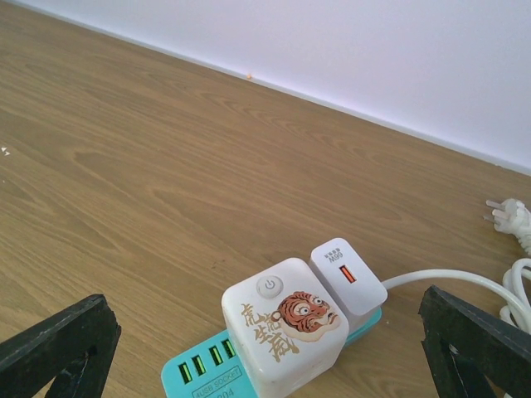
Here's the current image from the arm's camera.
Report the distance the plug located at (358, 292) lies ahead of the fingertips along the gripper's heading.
7.9 centimetres.
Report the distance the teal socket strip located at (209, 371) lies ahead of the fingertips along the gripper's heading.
6.7 centimetres.
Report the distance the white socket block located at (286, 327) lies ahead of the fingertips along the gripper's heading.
5.2 centimetres.
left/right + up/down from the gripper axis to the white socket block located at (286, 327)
Right 1.0 centimetres; down 6.3 centimetres.
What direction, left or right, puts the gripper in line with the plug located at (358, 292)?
Right.
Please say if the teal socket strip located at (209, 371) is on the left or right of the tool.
Left.
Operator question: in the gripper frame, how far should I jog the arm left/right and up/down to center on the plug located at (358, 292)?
Right 5.5 centimetres; down 6.4 centimetres.
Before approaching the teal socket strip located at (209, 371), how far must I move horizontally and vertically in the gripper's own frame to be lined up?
Left 3.8 centimetres; down 12.0 centimetres.
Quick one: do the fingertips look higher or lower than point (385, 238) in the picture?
Lower.
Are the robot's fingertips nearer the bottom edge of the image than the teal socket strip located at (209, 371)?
No.
